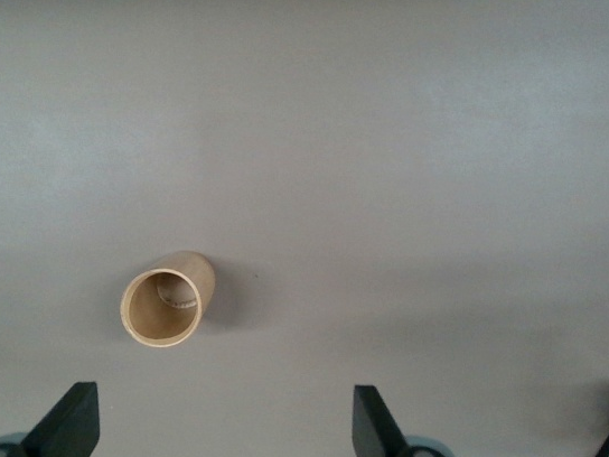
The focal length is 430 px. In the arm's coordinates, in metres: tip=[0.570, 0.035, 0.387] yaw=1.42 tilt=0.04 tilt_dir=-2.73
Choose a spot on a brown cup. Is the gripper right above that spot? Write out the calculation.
Brown cup: at (165, 301)
Spot straight below the gripper: (254, 259)
Error right in the image ≈ -0.110 m
Error up in the image ≈ -0.048 m
Image right, in the arm's axes = (cos(yaw), sin(yaw)) = (cos(1.42), sin(1.42)) = (0.150, 0.989)
Image up, in the arm's axes = (-sin(yaw), cos(yaw)) = (-0.989, 0.150)
Move = error right × image right + error up × image up = -0.110 × (0.150, 0.989) + (-0.048) × (-0.989, 0.150) = (0.031, -0.116) m
Target = tip + move = (0.570, 0.035) + (0.031, -0.116) = (0.601, -0.081) m
Length of the move = √(0.031² + (-0.116)²) = 0.120 m
Lined up (within 0.02 m)? 0.120 ≥ 0.02, so no
